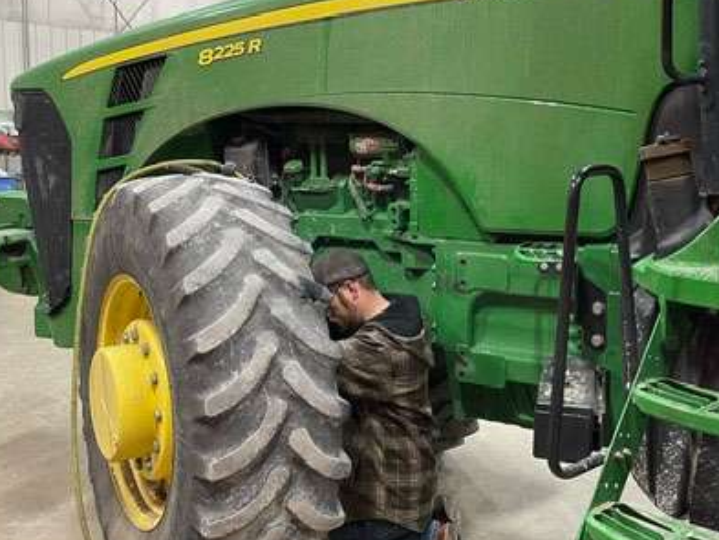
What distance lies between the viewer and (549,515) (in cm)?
349

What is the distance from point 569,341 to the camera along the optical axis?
2.47 meters

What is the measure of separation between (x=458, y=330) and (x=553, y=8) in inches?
36.4

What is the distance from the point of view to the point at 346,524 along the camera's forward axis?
2789mm

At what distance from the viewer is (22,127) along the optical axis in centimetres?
420

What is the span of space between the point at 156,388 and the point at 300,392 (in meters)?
0.50

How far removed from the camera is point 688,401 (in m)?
1.78

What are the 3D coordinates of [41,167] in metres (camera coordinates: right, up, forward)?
(-1.40, 0.45, 4.07)

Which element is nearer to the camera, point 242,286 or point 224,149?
point 242,286

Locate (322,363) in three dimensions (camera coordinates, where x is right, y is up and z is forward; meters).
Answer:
(-0.09, -0.23, 2.28)

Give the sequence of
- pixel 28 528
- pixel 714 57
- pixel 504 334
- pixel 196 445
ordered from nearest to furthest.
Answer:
1. pixel 714 57
2. pixel 196 445
3. pixel 504 334
4. pixel 28 528

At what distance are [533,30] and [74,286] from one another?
238cm

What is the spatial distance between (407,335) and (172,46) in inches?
59.3

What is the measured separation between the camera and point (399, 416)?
8.83 ft

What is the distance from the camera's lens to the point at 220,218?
2375 mm

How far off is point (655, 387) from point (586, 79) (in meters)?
0.88

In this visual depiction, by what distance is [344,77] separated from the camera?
2800 mm

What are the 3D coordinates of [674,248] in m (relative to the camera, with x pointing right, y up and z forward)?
(0.72, 0.05, 2.14)

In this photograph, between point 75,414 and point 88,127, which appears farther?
point 88,127

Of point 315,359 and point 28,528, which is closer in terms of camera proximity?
point 315,359

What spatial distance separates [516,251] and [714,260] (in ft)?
2.29

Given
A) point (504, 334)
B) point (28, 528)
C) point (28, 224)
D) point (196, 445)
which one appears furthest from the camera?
point (28, 224)

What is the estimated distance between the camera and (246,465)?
2177 mm
